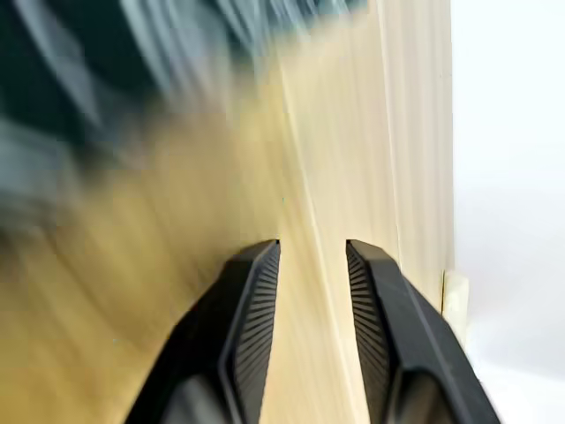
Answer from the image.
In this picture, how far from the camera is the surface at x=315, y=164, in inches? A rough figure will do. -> 5
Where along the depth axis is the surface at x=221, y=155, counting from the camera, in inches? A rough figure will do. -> 3
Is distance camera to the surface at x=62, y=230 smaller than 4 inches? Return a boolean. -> True
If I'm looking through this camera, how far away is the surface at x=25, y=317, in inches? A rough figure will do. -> 2
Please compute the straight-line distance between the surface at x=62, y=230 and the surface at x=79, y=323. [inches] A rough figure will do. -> 1
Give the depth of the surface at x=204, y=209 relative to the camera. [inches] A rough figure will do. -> 3
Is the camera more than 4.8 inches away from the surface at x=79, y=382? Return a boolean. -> False
